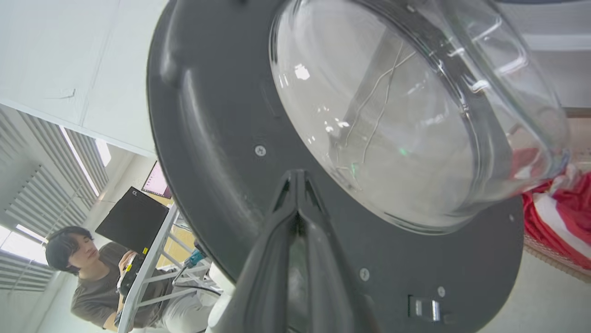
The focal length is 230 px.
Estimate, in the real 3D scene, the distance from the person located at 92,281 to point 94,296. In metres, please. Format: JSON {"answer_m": 0.065}
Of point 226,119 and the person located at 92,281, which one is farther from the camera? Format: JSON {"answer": "person located at 92,281"}
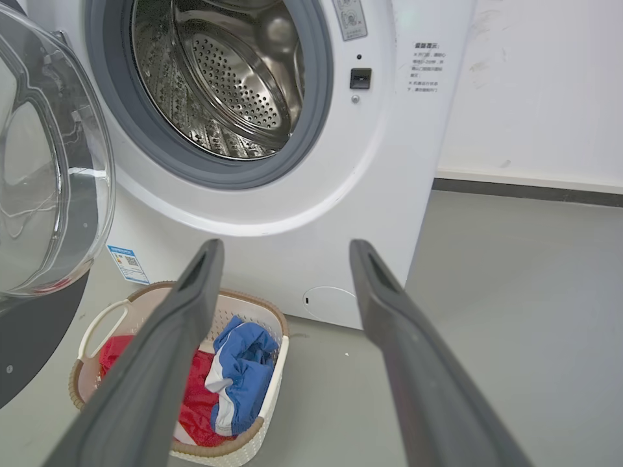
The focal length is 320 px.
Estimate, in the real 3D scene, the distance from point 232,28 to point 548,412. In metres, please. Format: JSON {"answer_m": 0.966}
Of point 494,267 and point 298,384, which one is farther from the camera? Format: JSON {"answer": "point 494,267"}
